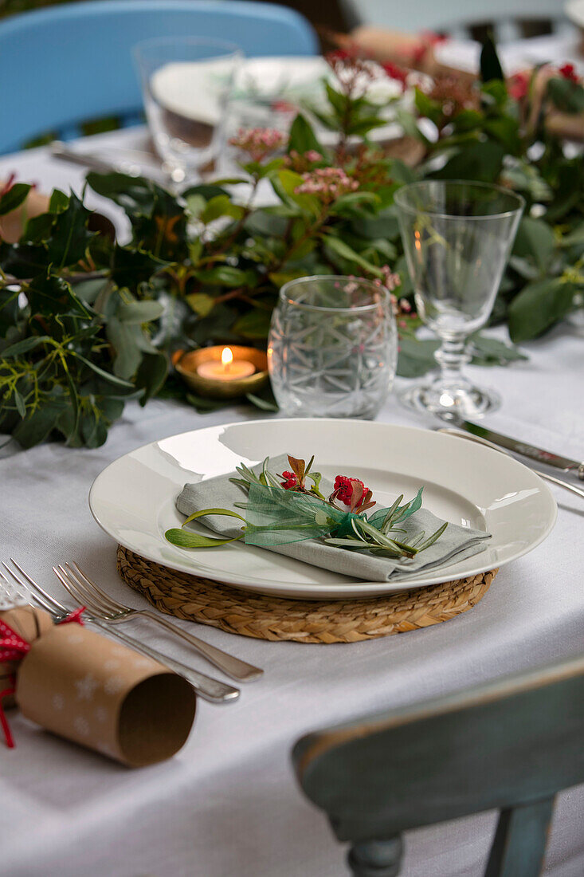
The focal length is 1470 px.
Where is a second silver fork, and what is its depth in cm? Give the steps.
Position in the image: (127, 612)
Endpoints: (52, 570), (258, 677)
Span in pixels = sqrt((258 - 52)^2 + (677 - 570)^2) = 232 px
True span: about 12.6 cm
Depth = focal length * true span / span in pixels = 1470 * 12.6 / 232 = 79.8 cm
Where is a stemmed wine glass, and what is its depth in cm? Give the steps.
Position in the image: (456, 277)
Endpoints: (449, 411), (458, 180)
Span in pixels = sqrt((458 - 449)^2 + (411 - 180)^2) = 231 px
True span: about 17.0 cm
Depth = focal length * true span / span in pixels = 1470 * 17.0 / 231 = 108.2 cm
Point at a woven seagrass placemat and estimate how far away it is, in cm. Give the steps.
Position in the image: (296, 611)
Endpoints: (120, 575), (478, 601)
Span in pixels = sqrt((478 - 120)^2 + (601 - 575)^2) = 359 px
True span: about 19.5 cm
Depth = focal length * true span / span in pixels = 1470 * 19.5 / 359 = 79.8 cm
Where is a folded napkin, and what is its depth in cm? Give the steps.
Position in the image: (331, 554)
Endpoints: (176, 499), (481, 549)
Span in pixels = sqrt((481 - 176)^2 + (549 - 499)^2) = 309 px
True span: about 17.0 cm
Depth = focal length * true span / span in pixels = 1470 * 17.0 / 309 = 80.9 cm
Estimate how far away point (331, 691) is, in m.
0.752
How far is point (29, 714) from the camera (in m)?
0.715
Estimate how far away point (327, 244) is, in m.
1.138
